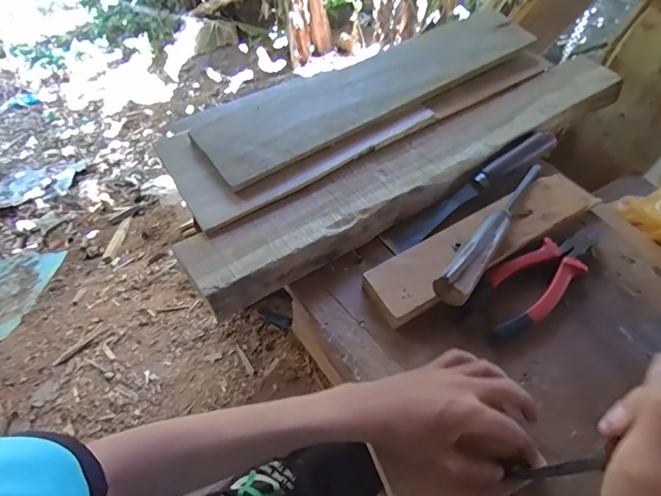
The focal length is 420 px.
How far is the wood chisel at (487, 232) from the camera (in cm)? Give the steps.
Edge pixels: (541, 167), (438, 298)
Physical size across the view ≈ 17.2 cm
Size in the image = sqrt((541 - 438)^2 + (298 - 167)^2) = 167 px
Distance from the camera = focal length * physical size / size in the image = 420 * 17.2 / 167 = 43.3 cm
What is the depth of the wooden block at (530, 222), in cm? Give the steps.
Edge pixels: (375, 304), (573, 181)
Physical size across the view ≈ 24.8 cm
Size in the image = sqrt((573 - 375)^2 + (304 - 181)^2) = 233 px
Distance from the camera = focal length * physical size / size in the image = 420 * 24.8 / 233 = 44.7 cm
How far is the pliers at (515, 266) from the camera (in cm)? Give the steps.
Edge pixels: (461, 318), (597, 238)
Physical size across the view ≈ 16.5 cm
Size in the image = sqrt((597 - 461)^2 + (318 - 238)^2) = 158 px
Distance from the camera = focal length * physical size / size in the image = 420 * 16.5 / 158 = 43.9 cm
